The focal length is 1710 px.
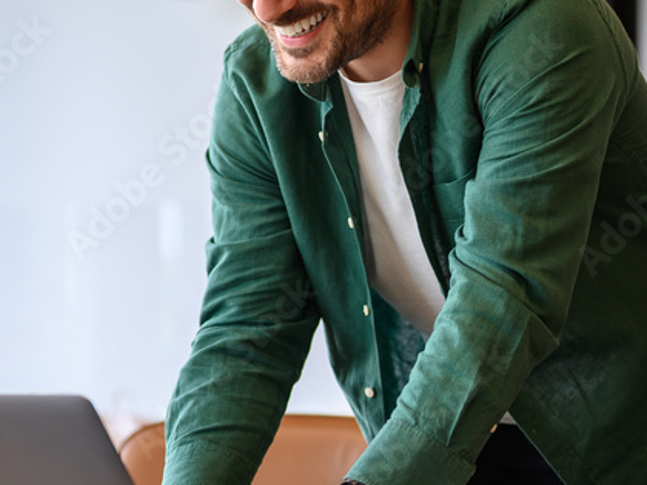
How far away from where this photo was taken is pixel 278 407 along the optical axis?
1827 millimetres

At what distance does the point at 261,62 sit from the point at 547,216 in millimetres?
434

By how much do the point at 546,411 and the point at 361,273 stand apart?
0.25 m

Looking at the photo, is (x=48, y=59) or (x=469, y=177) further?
(x=48, y=59)

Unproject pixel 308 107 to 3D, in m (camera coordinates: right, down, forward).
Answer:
(-0.02, -0.15, 1.86)

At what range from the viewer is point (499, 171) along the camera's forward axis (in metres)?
1.60

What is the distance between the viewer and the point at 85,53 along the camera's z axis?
258 inches

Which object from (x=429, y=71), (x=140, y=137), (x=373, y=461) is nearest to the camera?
(x=373, y=461)

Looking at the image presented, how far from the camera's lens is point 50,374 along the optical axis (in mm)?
6264

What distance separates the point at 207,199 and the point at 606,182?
184 inches

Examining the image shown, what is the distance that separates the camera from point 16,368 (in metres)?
6.28

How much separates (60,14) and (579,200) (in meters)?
5.18

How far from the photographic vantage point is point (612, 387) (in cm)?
182

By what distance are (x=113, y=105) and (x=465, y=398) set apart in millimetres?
5167

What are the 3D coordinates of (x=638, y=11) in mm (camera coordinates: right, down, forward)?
(1108, -812, 6013)

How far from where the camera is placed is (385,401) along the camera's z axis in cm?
193

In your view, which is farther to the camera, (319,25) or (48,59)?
(48,59)

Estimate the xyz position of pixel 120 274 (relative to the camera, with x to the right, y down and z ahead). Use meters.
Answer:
(-0.74, 0.12, 6.27)

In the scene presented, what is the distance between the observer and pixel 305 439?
7.07 ft

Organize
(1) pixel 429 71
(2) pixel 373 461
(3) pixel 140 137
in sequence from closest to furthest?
(2) pixel 373 461 → (1) pixel 429 71 → (3) pixel 140 137

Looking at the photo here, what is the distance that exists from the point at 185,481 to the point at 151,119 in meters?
4.90

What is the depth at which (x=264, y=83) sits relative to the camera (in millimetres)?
1858

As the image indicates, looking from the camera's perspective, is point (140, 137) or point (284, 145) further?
point (140, 137)
